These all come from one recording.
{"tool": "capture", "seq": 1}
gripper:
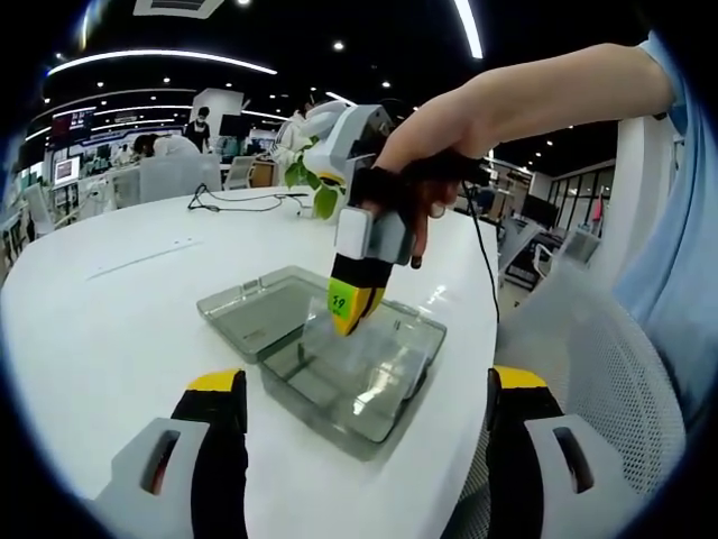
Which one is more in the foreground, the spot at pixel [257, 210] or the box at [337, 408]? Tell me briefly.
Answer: I'd say the box at [337, 408].
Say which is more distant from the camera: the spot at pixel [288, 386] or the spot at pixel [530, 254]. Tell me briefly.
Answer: Farther: the spot at pixel [530, 254]
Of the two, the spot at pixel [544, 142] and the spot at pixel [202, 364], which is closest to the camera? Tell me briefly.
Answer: The spot at pixel [202, 364].
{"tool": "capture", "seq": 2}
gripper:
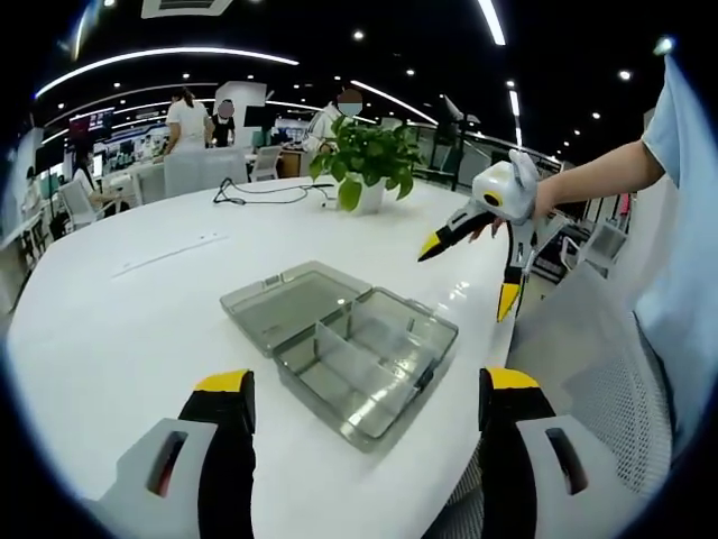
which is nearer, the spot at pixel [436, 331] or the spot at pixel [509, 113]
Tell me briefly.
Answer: The nearer one is the spot at pixel [436, 331].
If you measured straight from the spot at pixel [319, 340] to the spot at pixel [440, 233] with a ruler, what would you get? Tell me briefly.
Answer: Somewhere around 22.2 centimeters.
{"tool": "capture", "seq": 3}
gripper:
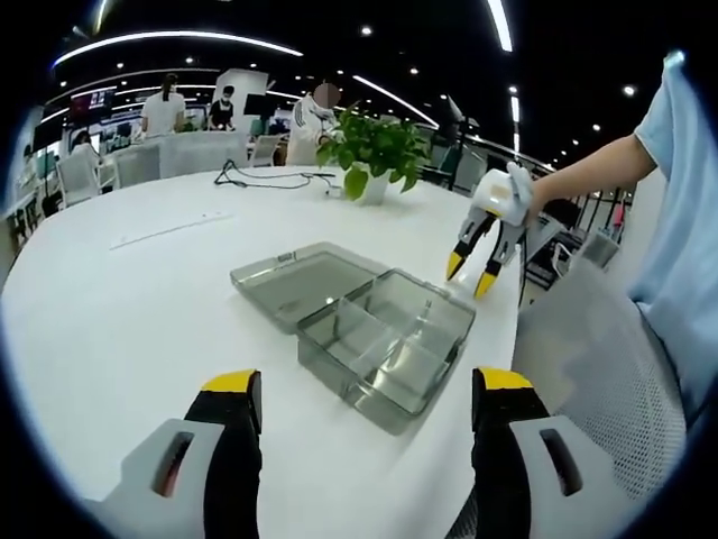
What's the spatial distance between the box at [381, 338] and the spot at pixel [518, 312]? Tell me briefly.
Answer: roughly 28.6 centimeters
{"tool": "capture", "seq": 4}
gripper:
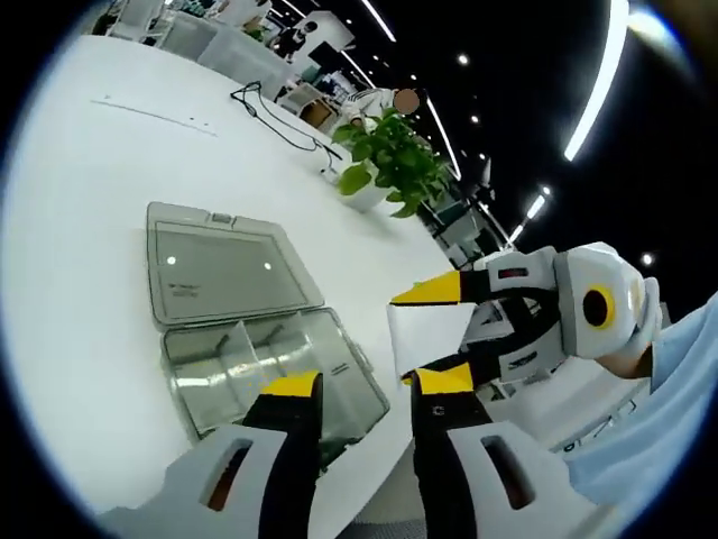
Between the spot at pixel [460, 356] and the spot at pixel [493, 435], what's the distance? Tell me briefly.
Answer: It comes to 9.1 centimeters.
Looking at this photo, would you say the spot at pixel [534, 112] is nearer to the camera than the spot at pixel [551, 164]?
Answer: yes
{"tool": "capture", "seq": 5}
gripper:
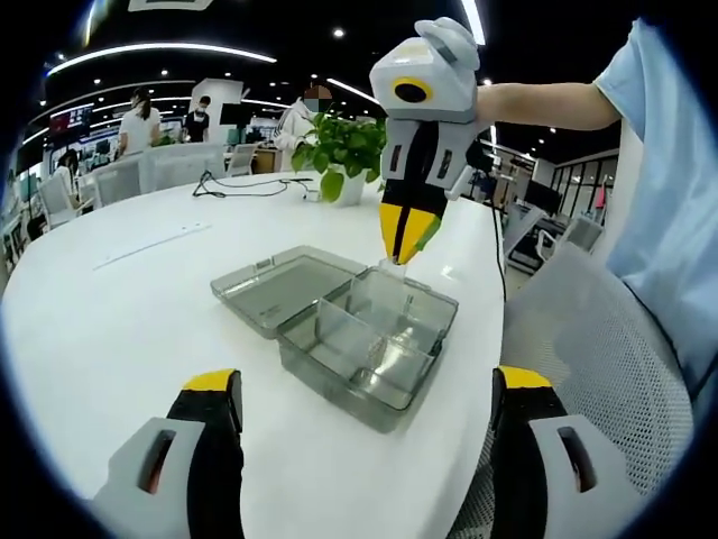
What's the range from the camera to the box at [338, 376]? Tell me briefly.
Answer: About 14.4 centimeters.
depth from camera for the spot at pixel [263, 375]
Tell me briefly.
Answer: Roughly 17.6 centimeters.
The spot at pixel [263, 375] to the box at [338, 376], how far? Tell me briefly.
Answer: It's about 8.0 centimeters.
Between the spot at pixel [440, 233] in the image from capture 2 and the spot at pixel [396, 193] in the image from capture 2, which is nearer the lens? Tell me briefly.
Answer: The spot at pixel [440, 233] in the image from capture 2 is closer to the camera.
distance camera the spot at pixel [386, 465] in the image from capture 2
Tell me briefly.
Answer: The spot at pixel [386, 465] in the image from capture 2 sits about 14.2 centimeters away.
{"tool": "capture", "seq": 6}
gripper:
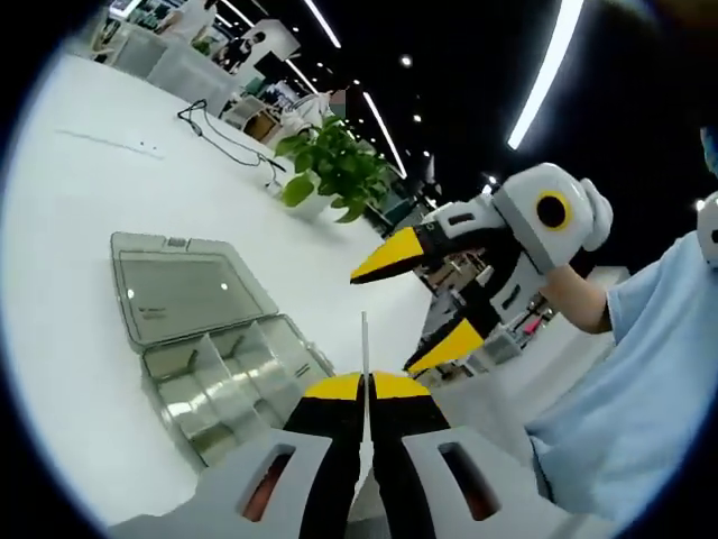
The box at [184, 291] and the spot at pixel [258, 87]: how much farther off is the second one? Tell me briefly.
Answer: About 227.7 centimeters.
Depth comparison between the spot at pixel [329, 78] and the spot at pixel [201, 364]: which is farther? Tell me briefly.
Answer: The spot at pixel [329, 78], by depth.
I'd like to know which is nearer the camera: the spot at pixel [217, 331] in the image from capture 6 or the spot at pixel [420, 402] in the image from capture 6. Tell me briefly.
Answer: The spot at pixel [420, 402] in the image from capture 6 sits closer.
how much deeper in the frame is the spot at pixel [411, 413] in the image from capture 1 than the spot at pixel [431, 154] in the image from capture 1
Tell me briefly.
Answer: The spot at pixel [411, 413] in the image from capture 1 is 4.6 centimeters farther back.
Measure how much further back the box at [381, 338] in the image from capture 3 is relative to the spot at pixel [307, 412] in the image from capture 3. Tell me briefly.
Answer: Roughly 8.9 centimeters farther from the camera.
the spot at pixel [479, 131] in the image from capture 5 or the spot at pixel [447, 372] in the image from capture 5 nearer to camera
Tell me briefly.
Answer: The spot at pixel [479, 131] in the image from capture 5 is the nearer one.
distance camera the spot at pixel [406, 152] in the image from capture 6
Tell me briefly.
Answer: About 525.6 centimeters from the camera.
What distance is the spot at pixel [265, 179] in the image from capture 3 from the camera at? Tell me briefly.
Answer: 79.4 centimeters, roughly.
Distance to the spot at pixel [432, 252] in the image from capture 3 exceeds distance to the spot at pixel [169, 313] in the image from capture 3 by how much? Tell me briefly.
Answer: Roughly 30.6 centimeters farther from the camera.
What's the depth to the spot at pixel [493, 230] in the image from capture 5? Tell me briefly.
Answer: 85.9 centimeters from the camera.
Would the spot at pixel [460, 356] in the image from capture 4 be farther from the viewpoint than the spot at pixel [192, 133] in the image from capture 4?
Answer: no
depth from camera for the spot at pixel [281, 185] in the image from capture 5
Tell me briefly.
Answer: The depth is 86.7 centimeters.
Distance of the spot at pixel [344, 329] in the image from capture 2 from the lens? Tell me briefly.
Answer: Close to 26.2 centimeters.
